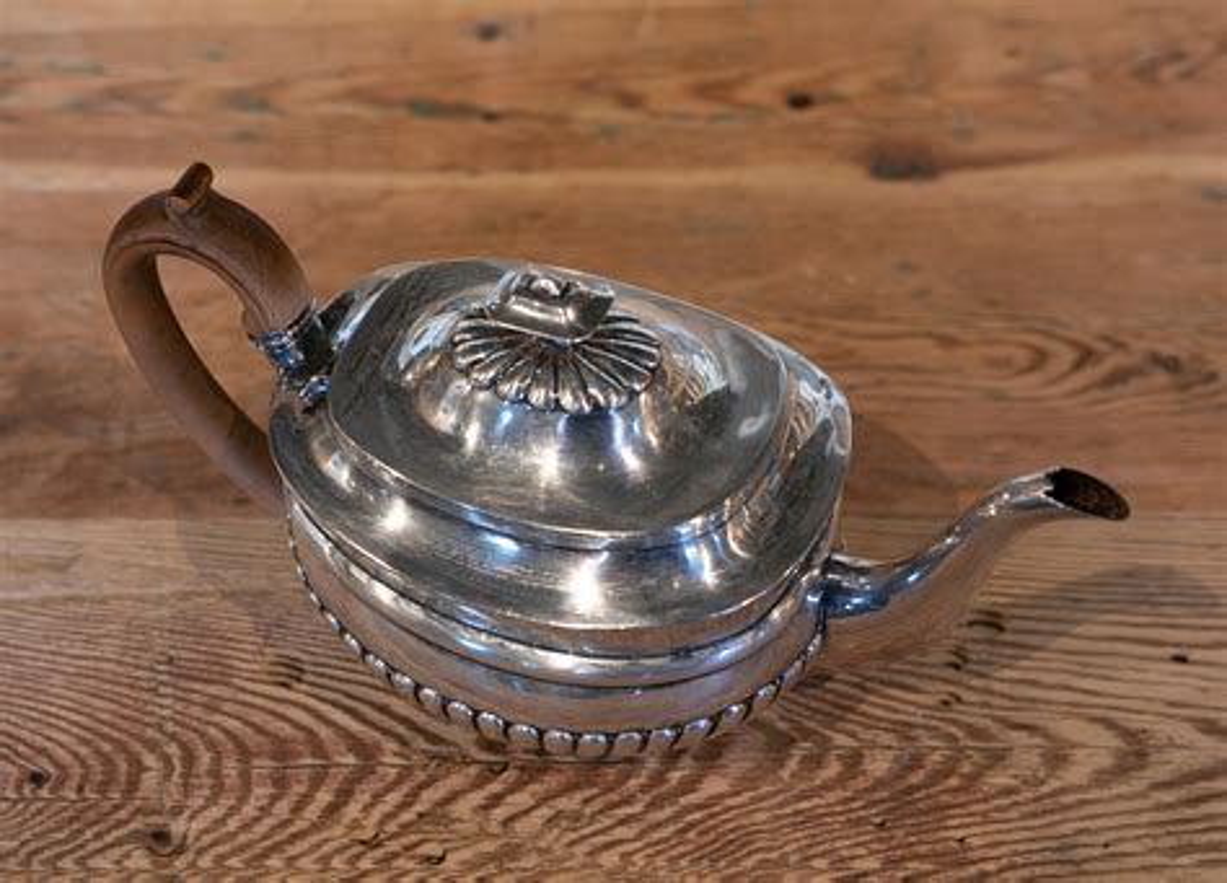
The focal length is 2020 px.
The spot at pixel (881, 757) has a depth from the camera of 57 cm.
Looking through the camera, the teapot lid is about 51 cm away.
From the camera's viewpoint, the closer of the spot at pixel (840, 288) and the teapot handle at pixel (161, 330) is the teapot handle at pixel (161, 330).
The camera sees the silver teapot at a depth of 51 cm.
